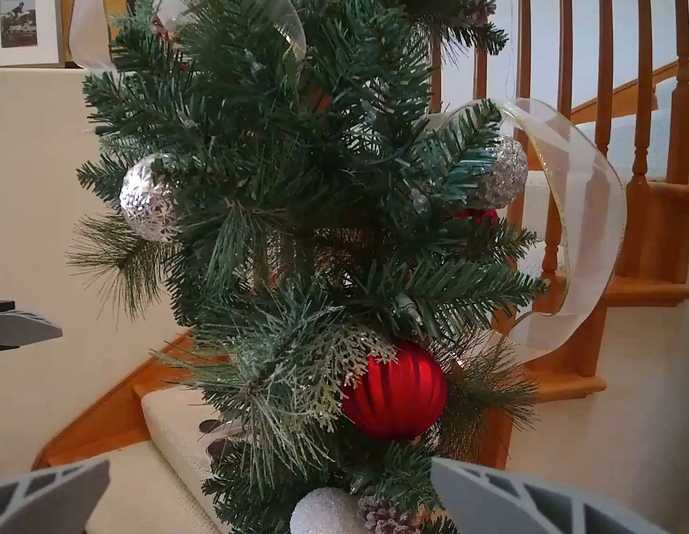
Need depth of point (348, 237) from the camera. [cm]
36.4
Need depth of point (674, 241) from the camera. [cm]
93.7
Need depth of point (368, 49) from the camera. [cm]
30.5
